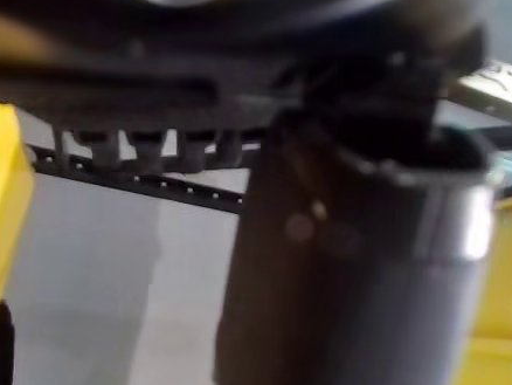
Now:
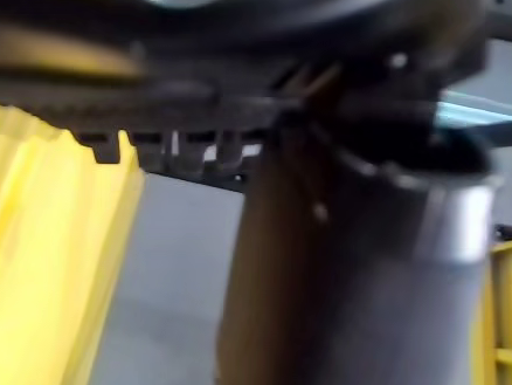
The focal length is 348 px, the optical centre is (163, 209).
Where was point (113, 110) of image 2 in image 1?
on the gripper
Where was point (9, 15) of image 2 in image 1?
on the gripper
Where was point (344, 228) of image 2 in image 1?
on the gripper
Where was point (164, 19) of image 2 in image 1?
on the gripper
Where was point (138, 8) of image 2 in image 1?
on the gripper
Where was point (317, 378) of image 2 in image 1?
on the gripper
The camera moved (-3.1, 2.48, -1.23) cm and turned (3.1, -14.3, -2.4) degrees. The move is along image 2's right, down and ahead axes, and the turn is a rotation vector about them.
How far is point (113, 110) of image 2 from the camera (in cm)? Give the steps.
Match in image 1: it moves with the camera, so can't triangulate
Depth ≈ 5.8 cm
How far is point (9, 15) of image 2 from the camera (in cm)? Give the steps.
Match in image 1: it moves with the camera, so can't triangulate
Depth ≈ 4.3 cm
